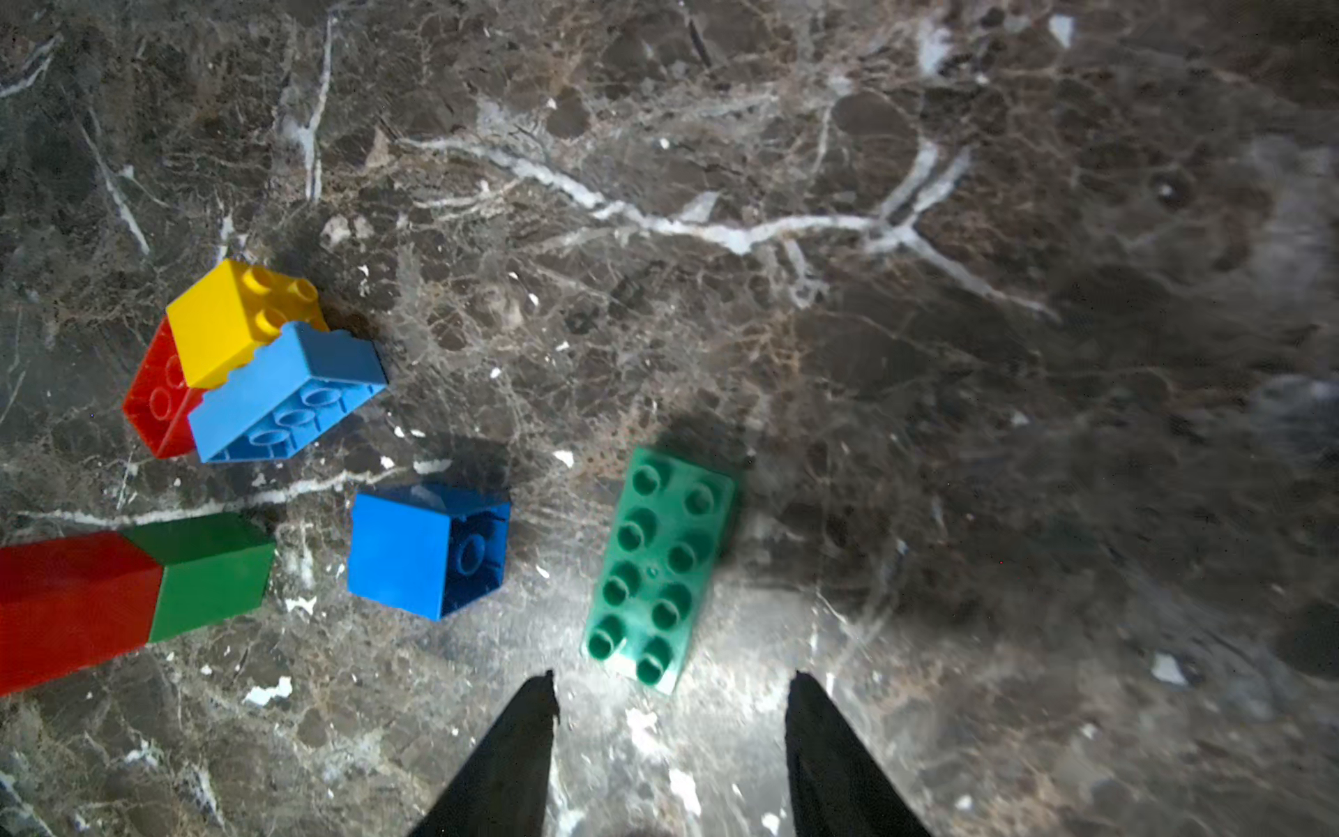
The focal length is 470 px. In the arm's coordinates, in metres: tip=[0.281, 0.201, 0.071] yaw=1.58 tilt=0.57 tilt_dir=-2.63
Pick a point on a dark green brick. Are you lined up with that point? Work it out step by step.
Dark green brick: pixel (659, 564)
Going straight down, the gripper lands at: (720, 603)
Offset right in the image ≈ -0.015 m
Offset up in the image ≈ 0.015 m
Image right, in the arm's axes = (cos(yaw), sin(yaw)) = (cos(1.58), sin(1.58)) = (-0.009, 1.000)
Image up, in the arm's axes = (-sin(yaw), cos(yaw)) = (-1.000, -0.009)
Move = offset right × image right + offset up × image up = -0.015 × (-0.009, 1.000) + 0.015 × (-1.000, -0.009) = (-0.015, -0.015) m
New position = tip + move = (0.281, 0.201) + (-0.015, -0.015) = (0.266, 0.186) m
Distance to move = √((-0.015)² + (-0.015)²) = 0.021 m
Lined up (within 0.02 m)? 0.021 ≥ 0.02, so no
